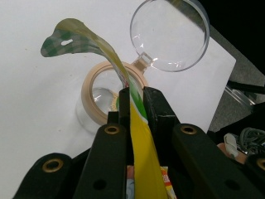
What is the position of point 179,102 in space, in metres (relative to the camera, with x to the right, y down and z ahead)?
(0.087, 0.005, 0.343)

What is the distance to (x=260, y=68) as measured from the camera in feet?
4.107

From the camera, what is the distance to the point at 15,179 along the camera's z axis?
21.5 centimetres

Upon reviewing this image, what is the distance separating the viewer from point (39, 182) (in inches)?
2.00

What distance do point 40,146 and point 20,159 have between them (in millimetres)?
28

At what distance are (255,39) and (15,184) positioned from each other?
130.4 cm

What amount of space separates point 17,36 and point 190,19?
25.3cm

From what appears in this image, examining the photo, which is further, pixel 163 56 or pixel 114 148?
pixel 163 56

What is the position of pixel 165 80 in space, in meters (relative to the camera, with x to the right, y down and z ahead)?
(0.062, -0.035, 0.345)

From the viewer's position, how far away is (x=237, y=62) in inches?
58.83

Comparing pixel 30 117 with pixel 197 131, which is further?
pixel 30 117

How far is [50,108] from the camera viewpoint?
25.4cm

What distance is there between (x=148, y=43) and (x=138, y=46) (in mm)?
12

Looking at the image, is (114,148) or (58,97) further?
(58,97)

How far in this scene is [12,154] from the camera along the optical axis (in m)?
0.220

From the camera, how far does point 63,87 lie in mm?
269

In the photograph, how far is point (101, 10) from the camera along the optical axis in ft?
1.106
